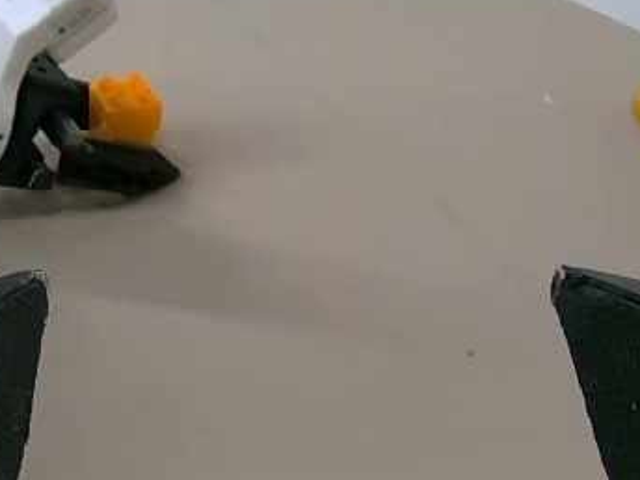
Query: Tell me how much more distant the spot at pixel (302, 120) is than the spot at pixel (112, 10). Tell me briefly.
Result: Just about 15.8 cm.
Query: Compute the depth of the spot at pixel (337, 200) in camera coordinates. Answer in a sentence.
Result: That's 39.4 cm.
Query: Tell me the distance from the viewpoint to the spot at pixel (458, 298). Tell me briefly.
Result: Around 33.8 cm.
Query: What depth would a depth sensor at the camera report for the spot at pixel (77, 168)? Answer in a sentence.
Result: The camera is 34.5 cm from the spot at pixel (77, 168).
